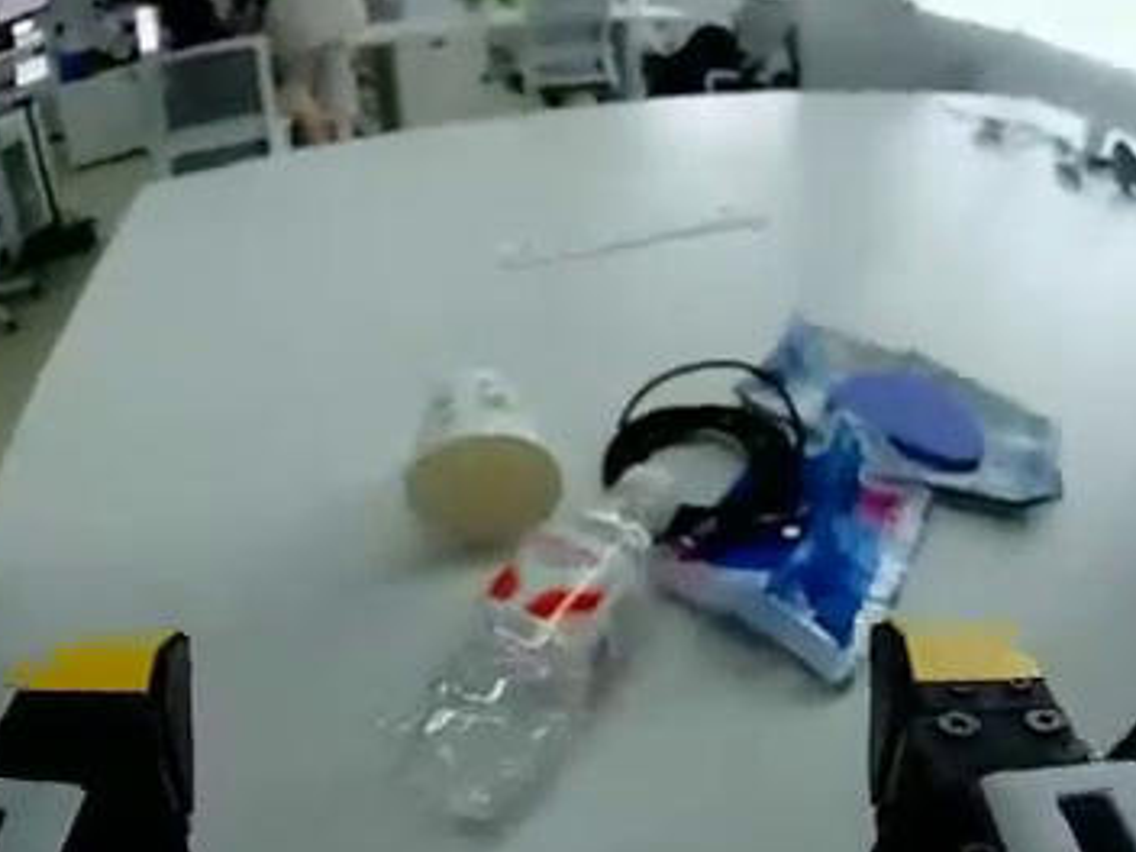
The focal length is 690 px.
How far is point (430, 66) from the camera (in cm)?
307.2
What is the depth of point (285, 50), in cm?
233.7
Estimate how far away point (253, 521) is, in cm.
36.1
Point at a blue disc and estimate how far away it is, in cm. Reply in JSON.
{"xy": [911, 408], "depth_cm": 38.1}
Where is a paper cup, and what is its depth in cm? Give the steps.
Position in the image: (482, 472)
Opposite edges: (410, 500), (537, 429)
Size in the image = √((537 − 410)² + (500 − 429)²) = 145 px
True size ≈ 6.9 cm
Distance from the camera = focal length × true size ÷ size in the image = 690 × 6.9 ÷ 145 = 32.8 cm
